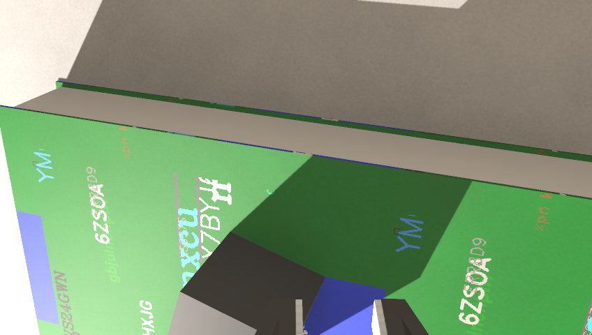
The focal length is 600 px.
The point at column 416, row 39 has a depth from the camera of 156 mm.
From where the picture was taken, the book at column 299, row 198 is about 154 mm away.
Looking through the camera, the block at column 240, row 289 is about 147 mm away.
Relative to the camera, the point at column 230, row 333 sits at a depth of 140 mm.
